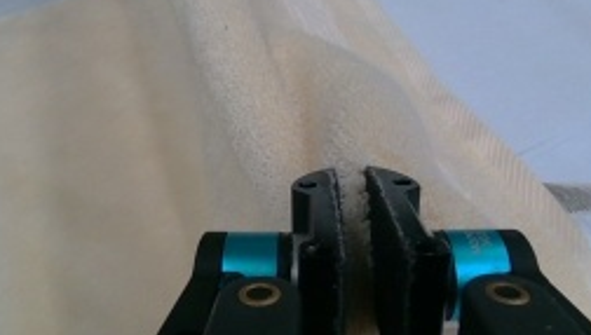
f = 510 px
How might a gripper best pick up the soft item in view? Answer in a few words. Pinch a raised fold and lift gently
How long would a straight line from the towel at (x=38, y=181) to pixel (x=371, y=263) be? 22.1 cm
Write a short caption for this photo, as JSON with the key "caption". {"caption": "A robot gripper with black jaws over a soft cream-coloured cloth"}
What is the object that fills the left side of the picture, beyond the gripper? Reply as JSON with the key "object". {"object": "towel"}
